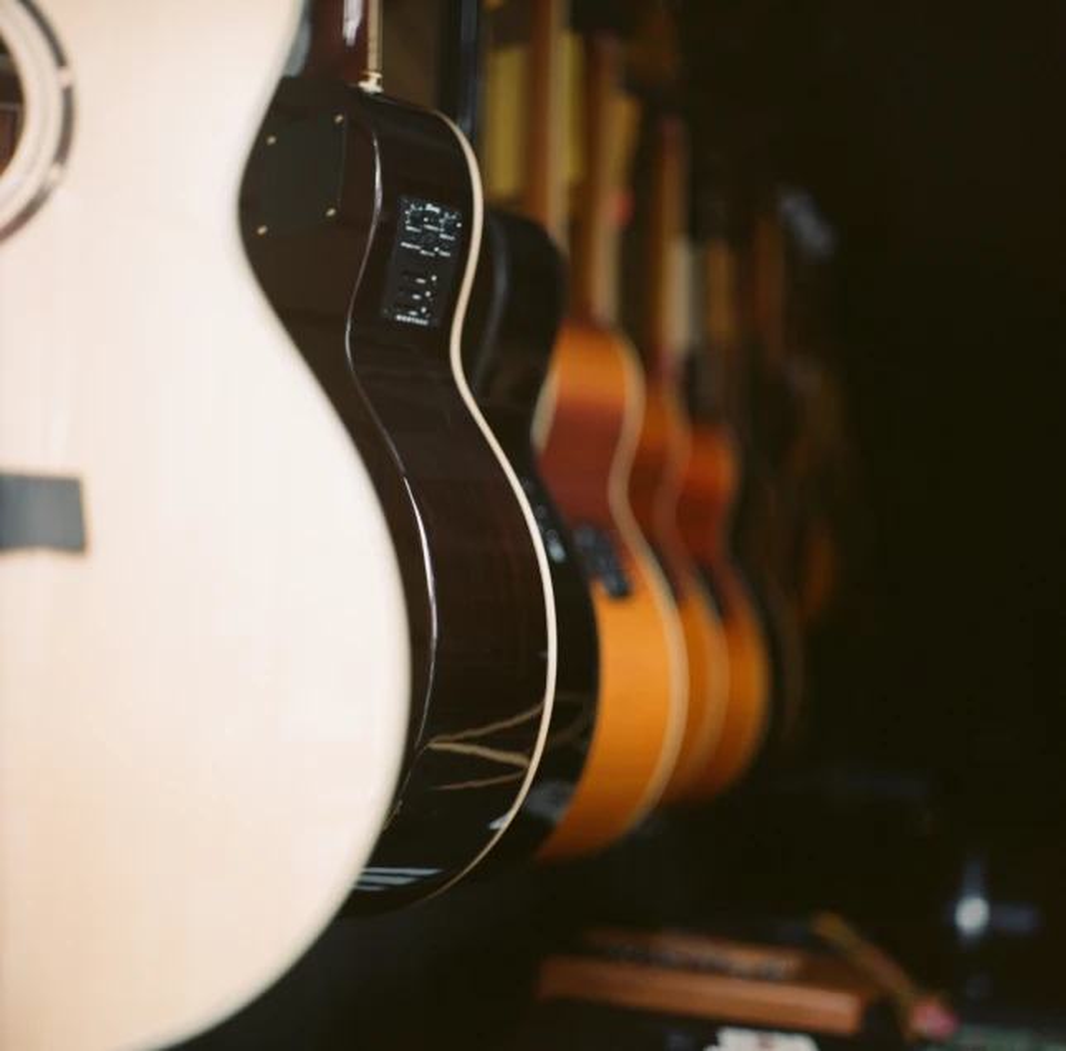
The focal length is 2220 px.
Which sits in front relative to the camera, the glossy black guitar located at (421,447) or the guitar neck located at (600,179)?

The glossy black guitar

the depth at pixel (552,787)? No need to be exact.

1.6 metres

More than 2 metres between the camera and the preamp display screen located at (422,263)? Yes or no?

No

